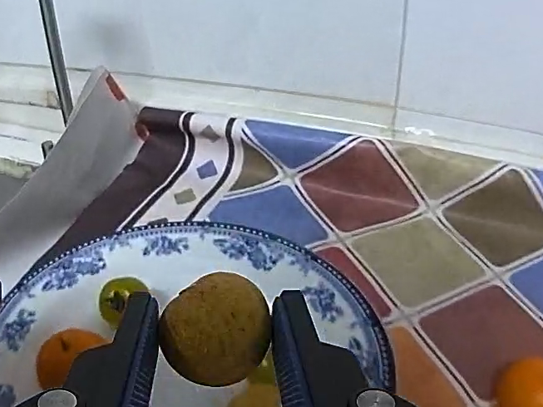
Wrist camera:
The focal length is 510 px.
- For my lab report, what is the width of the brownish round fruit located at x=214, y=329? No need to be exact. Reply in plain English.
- 3 centimetres, roughly.
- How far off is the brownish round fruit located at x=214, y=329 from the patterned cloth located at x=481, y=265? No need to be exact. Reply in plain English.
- Approximately 26 centimetres.
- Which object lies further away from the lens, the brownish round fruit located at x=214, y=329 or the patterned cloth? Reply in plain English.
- The patterned cloth.
